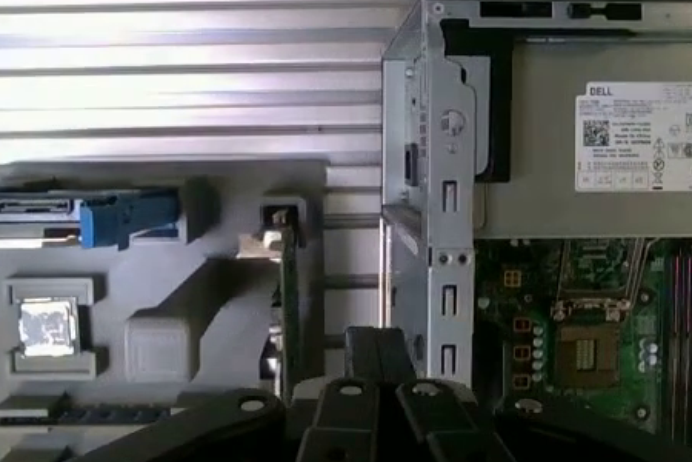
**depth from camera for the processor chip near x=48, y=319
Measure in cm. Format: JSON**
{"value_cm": 37.5}

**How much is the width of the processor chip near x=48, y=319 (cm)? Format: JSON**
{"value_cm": 3.6}

